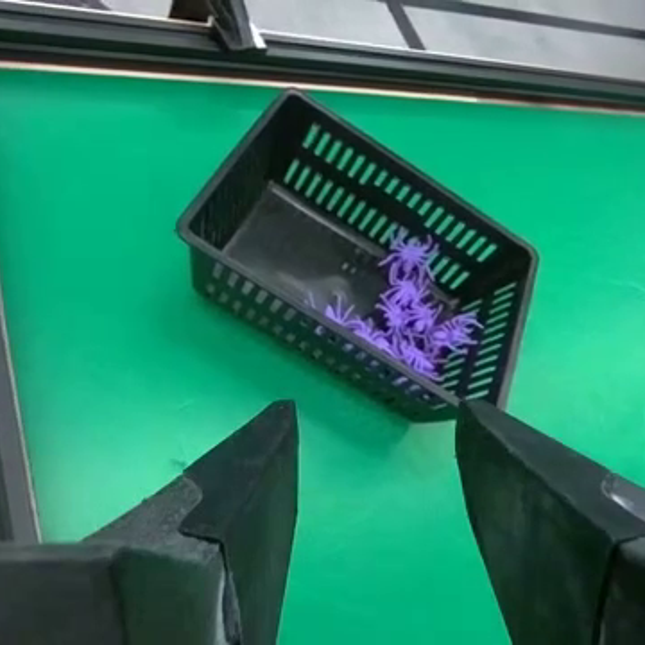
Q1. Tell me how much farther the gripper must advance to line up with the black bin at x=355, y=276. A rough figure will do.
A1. 20 cm

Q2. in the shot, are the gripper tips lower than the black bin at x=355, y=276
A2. yes

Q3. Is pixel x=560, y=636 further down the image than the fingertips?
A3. yes

